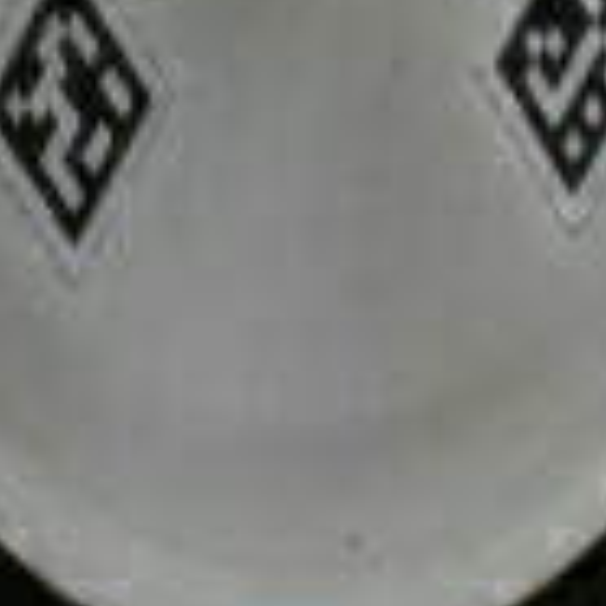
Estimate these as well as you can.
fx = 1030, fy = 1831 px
In this image, the depth of the point at column 68, row 107 is roughly 181 mm.
The distance between the lens and the point at column 557, row 511 is 176 mm.
Going straight from the point at column 68, row 107 to the point at column 146, row 472 covers 38 mm.
Along the camera's viewing axis, the point at column 107, row 368 is 184 mm out.
From the point at column 107, row 368 to the point at column 407, row 361 it is 53 mm.
The depth at the point at column 596, row 120 is 182 mm.
The distance of the point at column 557, row 511 from the point at column 276, row 224 is about 57 mm.
The point at column 146, row 472 appears at a camera distance of 183 mm.
